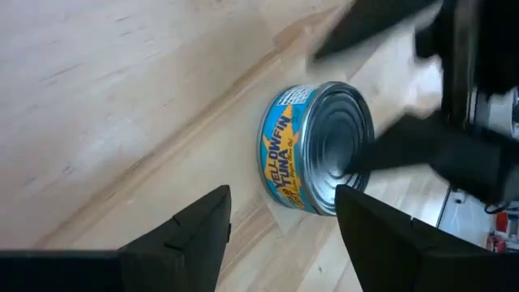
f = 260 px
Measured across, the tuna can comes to 2 inches.
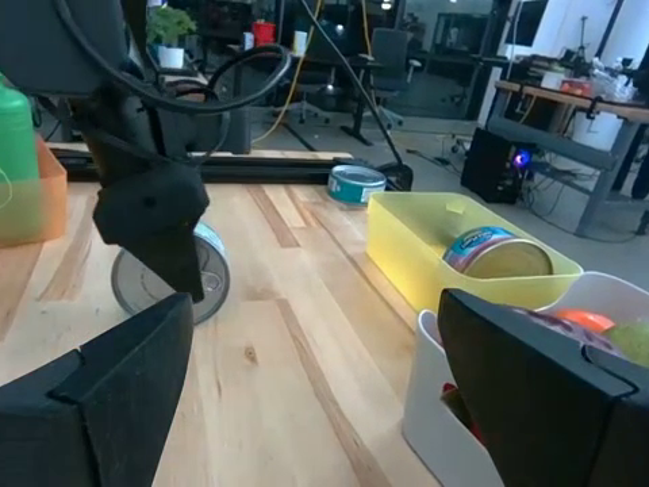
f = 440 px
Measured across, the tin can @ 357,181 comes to 3 inches.
